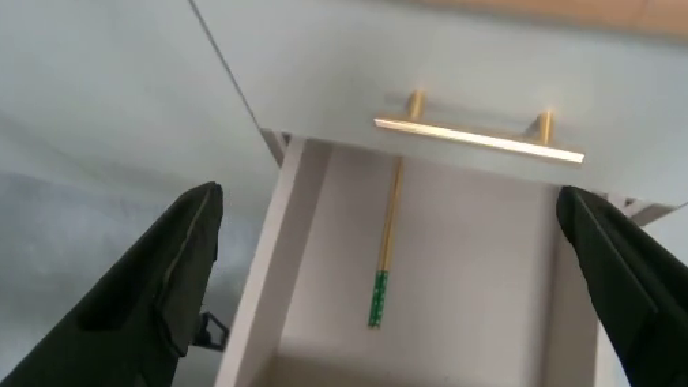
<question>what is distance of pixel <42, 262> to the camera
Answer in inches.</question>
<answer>42.9 in</answer>
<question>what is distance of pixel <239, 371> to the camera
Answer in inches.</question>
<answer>16.4 in</answer>
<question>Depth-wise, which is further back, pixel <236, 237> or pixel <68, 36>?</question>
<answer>pixel <236, 237></answer>
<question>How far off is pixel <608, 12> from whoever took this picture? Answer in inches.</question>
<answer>8.5 in</answer>
